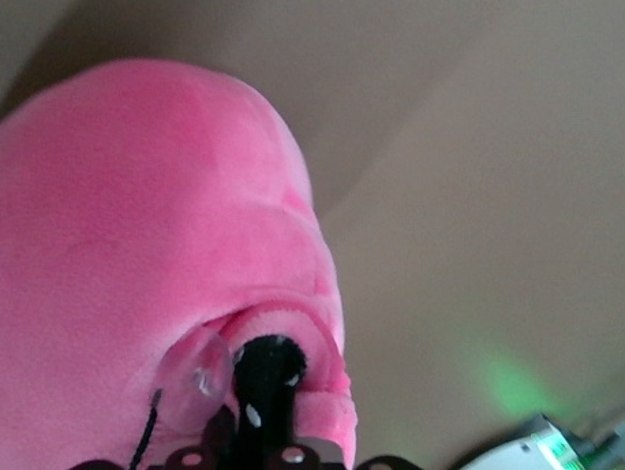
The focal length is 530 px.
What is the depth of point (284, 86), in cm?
24.6
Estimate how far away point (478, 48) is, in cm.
26.7
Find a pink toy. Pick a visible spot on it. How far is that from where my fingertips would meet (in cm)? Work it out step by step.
Where the fingertips would meet: pixel (255, 413), depth: about 16.4 cm
Pink toy: pixel (127, 231), depth: about 14.8 cm
Ahead = object depth - fingertip depth = 14.8 - 16.4 = -1.6 cm
Right of the fingertips: about -3.5 cm
Down from the fingertips: about -5.7 cm
Straight-line distance = sqrt(ahead^2 + right^2 + down^2) = sqrt((-1.6)^2 + (-3.5)^2 + (-5.7)^2) = 6.9 cm
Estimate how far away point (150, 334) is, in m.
0.14
